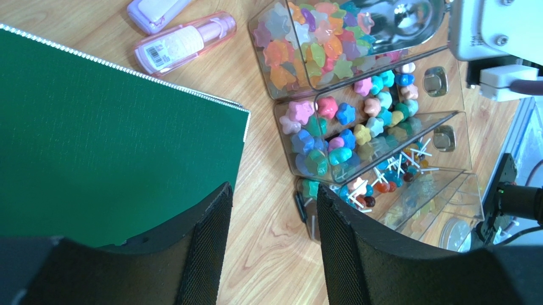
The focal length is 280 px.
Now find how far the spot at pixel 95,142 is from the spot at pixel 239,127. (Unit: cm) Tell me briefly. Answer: Straight-line distance, the spot at pixel 239,127 to the spot at pixel 95,142: 10.4 cm.
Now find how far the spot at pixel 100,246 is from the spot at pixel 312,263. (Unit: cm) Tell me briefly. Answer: Straight-line distance, the spot at pixel 312,263 to the spot at pixel 100,246: 20.5 cm.
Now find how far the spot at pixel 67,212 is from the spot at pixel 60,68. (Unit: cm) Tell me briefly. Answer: Straight-line distance, the spot at pixel 60,68 to the spot at pixel 67,212: 8.4 cm.
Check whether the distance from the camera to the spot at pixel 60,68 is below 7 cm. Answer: No
